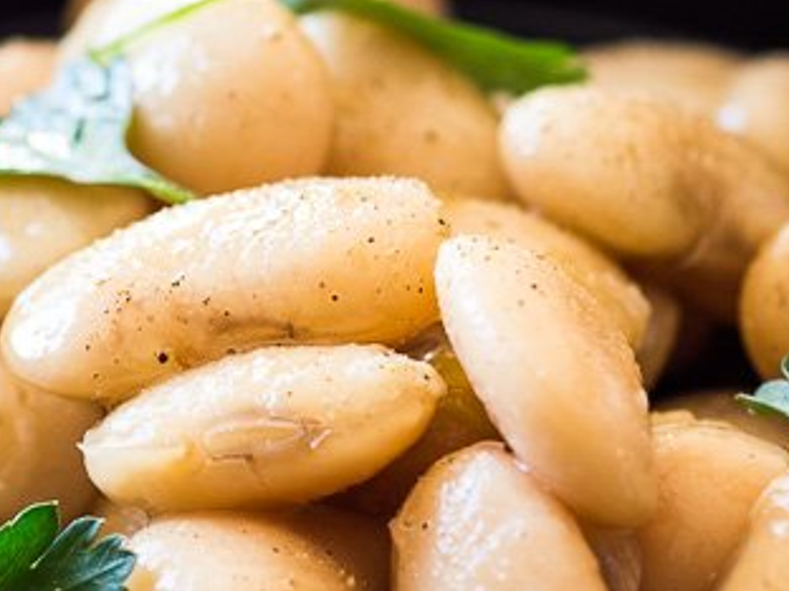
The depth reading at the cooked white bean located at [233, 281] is 0.337m.
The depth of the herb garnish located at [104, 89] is 0.365m.
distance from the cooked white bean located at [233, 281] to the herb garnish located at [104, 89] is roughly 0.033m
